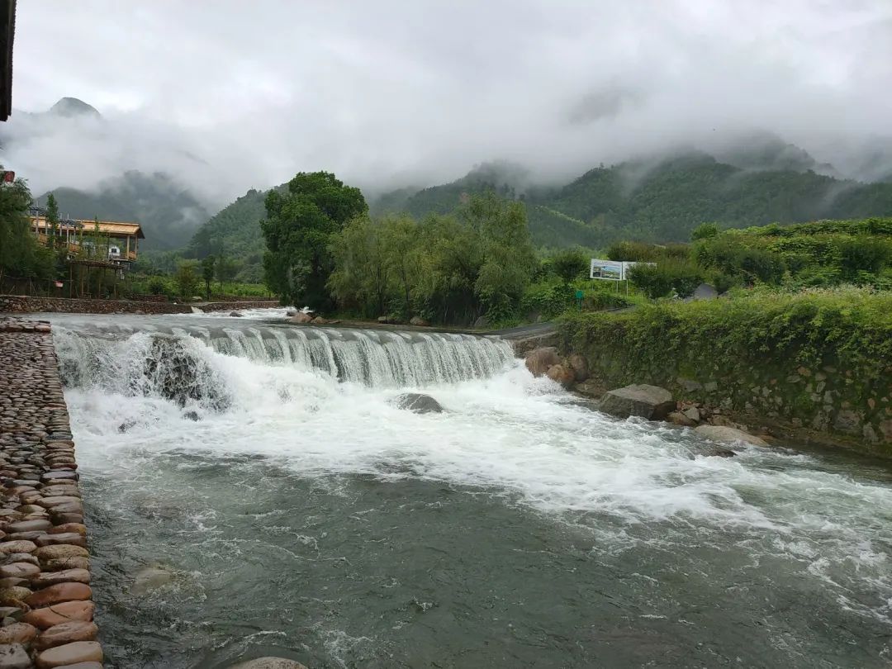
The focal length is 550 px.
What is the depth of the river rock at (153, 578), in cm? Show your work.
Edges: (131, 589), (173, 573)
True size ≈ 34.2 cm
Size in pixels = √((173 − 131)² + (589 − 573)²) = 45 px
Depth = focal length × true size / size in pixels = 550 × 34.2 / 45 = 418.0 cm
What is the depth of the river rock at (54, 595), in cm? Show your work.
Edges: (24, 600), (91, 589)
True size ≈ 29.7 cm
Size in pixels = √((91 − 24)² + (600 − 589)²) = 68 px
Depth = focal length × true size / size in pixels = 550 × 29.7 / 68 = 240.2 cm
